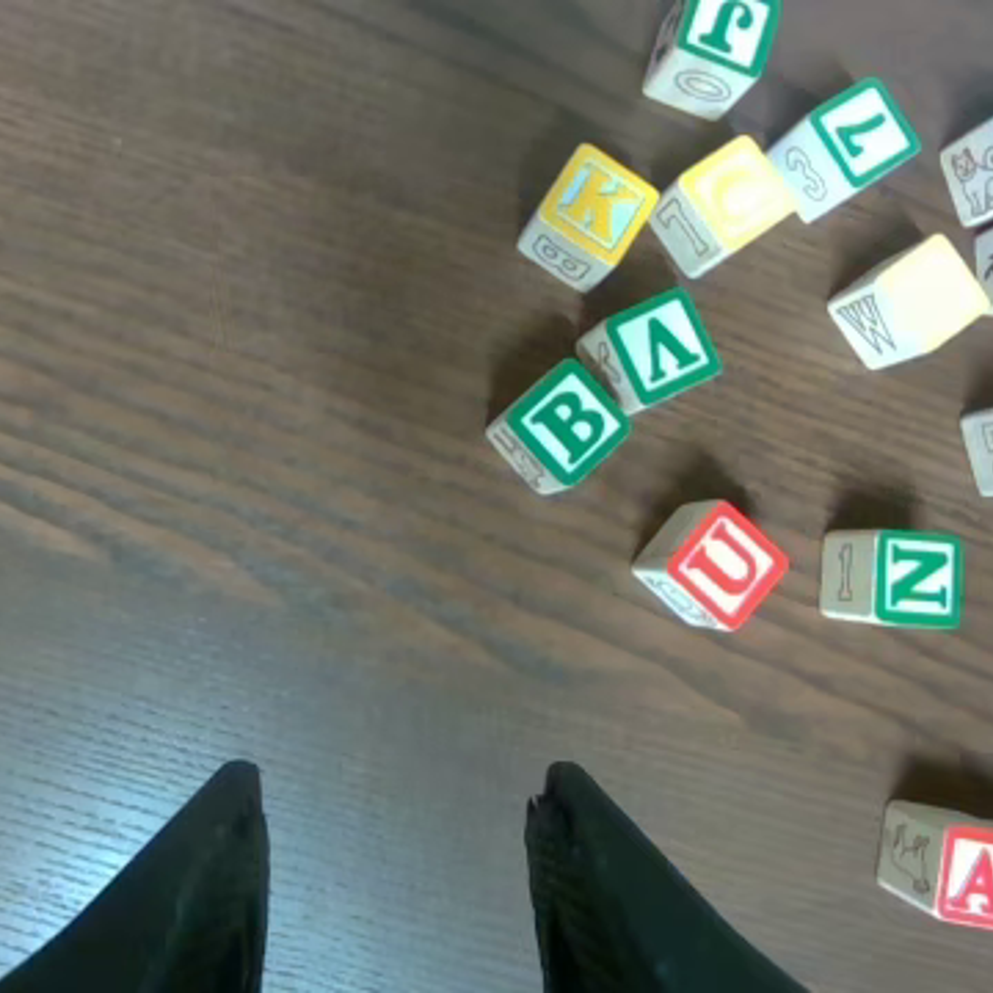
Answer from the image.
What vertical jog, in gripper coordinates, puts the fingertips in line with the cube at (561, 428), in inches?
down 1.2 inches
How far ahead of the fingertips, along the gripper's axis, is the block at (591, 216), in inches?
~8.6 inches
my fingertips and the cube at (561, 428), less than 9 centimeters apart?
no
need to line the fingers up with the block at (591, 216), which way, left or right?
right
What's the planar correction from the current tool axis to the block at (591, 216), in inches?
right 2.5 inches, then up 1.1 inches
